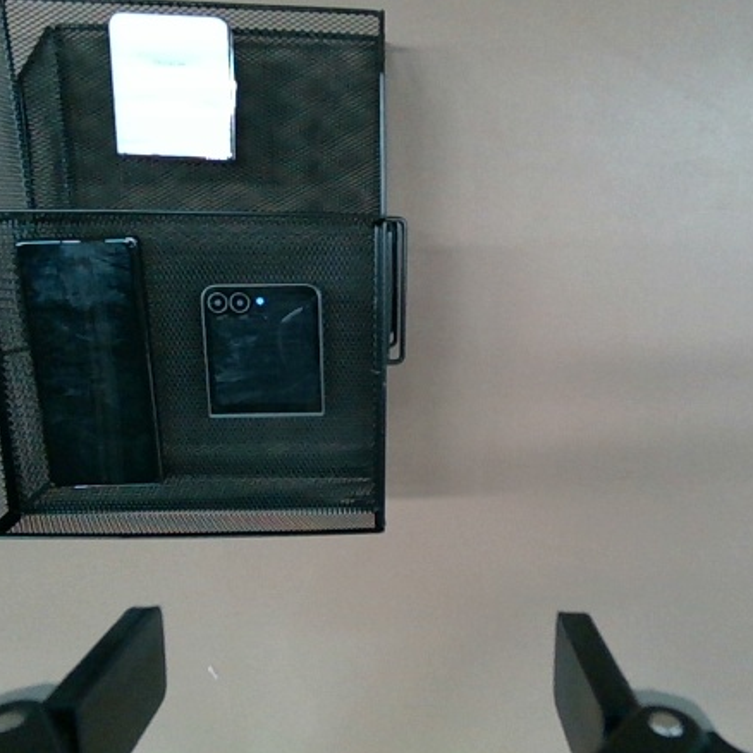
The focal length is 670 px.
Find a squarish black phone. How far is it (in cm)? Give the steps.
Position in the image: (263, 351)
Edges: (261, 286), (264, 414)
Size in the image = √((264 - 261)² + (414 - 286)²) = 128 px
Actual size ≈ 7.9 cm
Depth = focal length × actual size / size in the image = 670 × 7.9 / 128 = 41.4 cm
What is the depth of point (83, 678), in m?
0.119
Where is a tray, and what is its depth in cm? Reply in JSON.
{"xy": [165, 217], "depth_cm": 39.0}
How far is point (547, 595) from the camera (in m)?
0.621
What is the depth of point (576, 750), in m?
0.127
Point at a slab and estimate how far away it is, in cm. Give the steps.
Position in the image: (88, 361)
Edges: (75, 239), (101, 484)
Size in the image = √((101 - 75)² + (484 - 239)²) = 246 px
Actual size ≈ 15.2 cm
Depth = focal length × actual size / size in the image = 670 × 15.2 / 246 = 41.4 cm
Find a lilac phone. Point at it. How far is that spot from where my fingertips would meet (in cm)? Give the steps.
Where the fingertips would meet: pixel (366, 628), depth ≈ 16.4 cm
Lilac phone: pixel (171, 88), depth ≈ 42.3 cm
Ahead = object depth - fingertip depth = 42.3 - 16.4 = 25.9 cm
Right of the fingertips ≈ -14.2 cm
Down from the fingertips ≈ -25.0 cm
Distance = √(ahead² + right² + down²) = √(25.9² + (-14.2)² + (-25.0)²) = 38.7 cm
